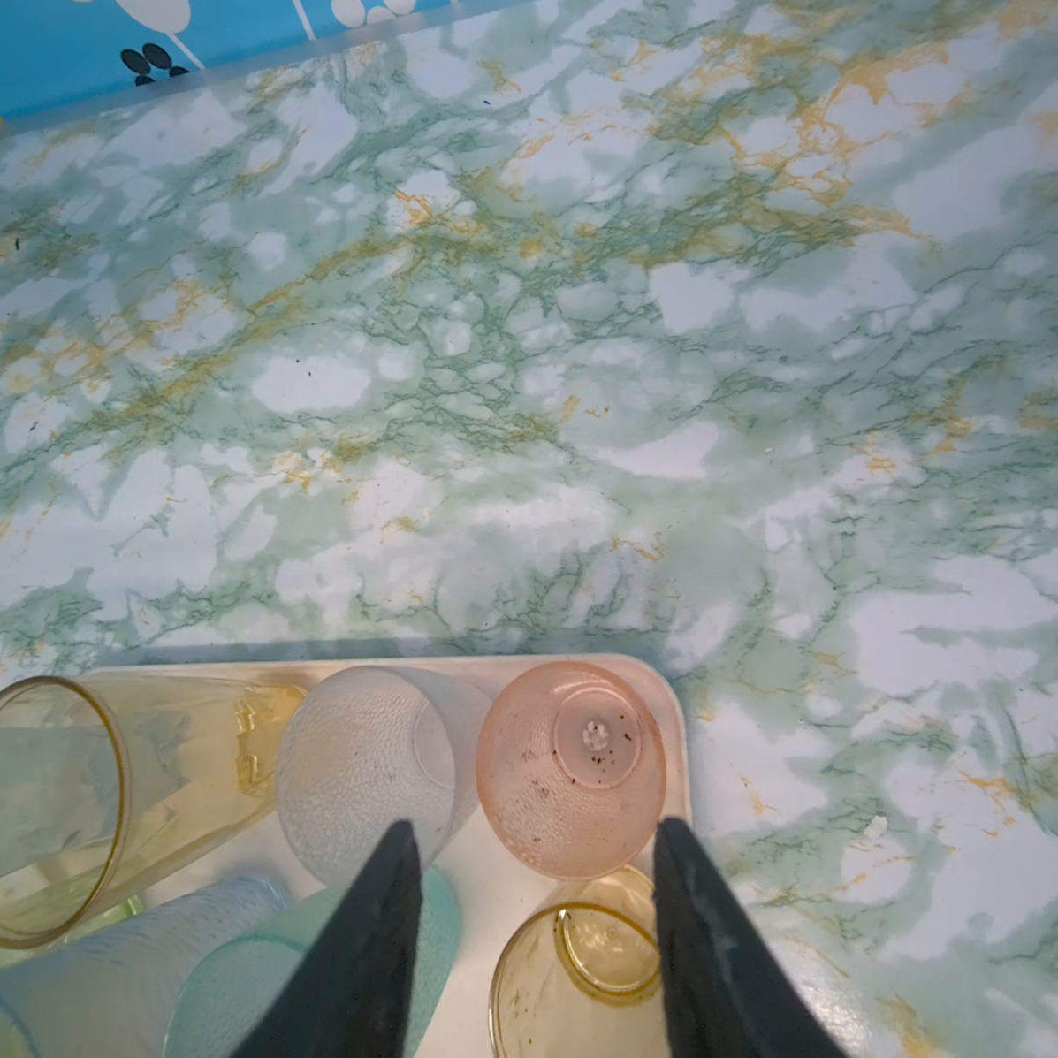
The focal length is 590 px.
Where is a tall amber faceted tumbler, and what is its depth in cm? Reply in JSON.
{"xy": [58, 849], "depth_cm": 23.7}
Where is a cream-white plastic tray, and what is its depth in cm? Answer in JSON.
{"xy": [500, 890], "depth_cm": 29.8}
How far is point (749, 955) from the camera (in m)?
0.070
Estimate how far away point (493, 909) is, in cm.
29.8
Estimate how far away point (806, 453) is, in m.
0.305
